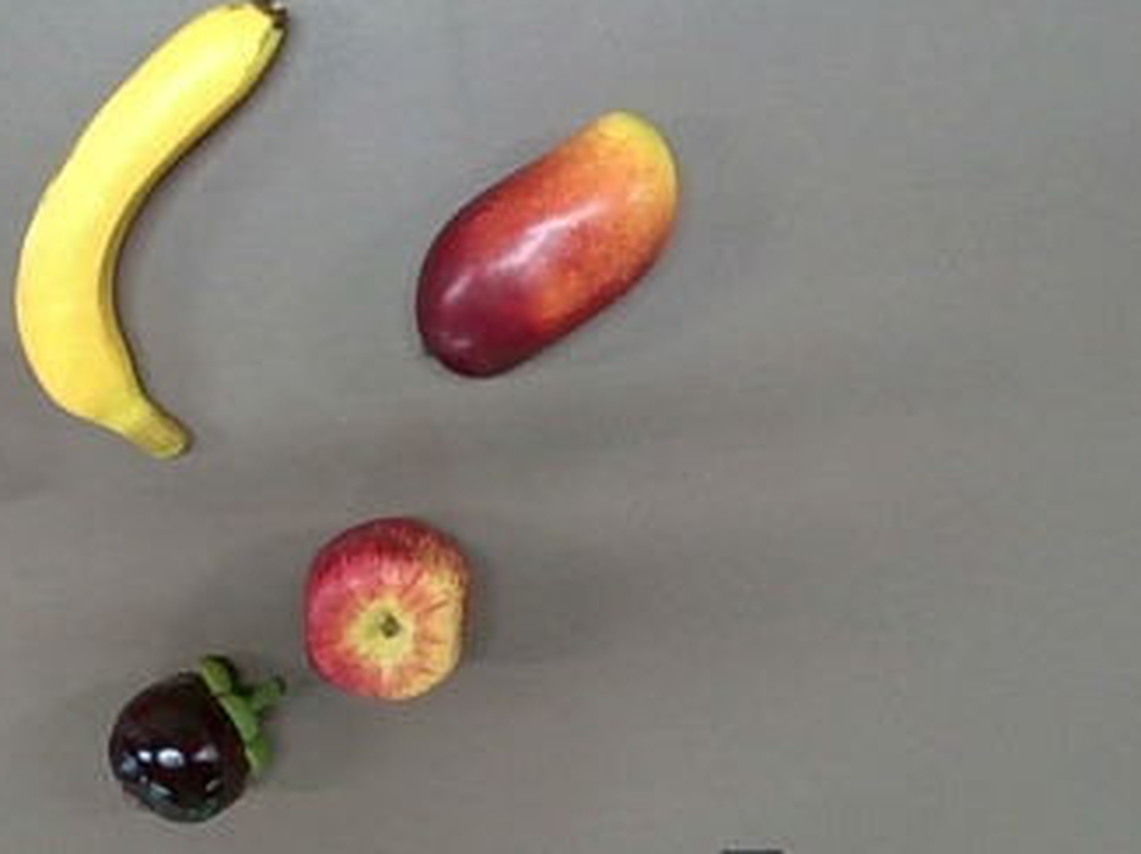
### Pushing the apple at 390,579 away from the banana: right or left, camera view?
right

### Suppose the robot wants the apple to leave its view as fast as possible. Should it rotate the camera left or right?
right

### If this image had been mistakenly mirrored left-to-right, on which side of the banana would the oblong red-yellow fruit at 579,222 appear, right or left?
left

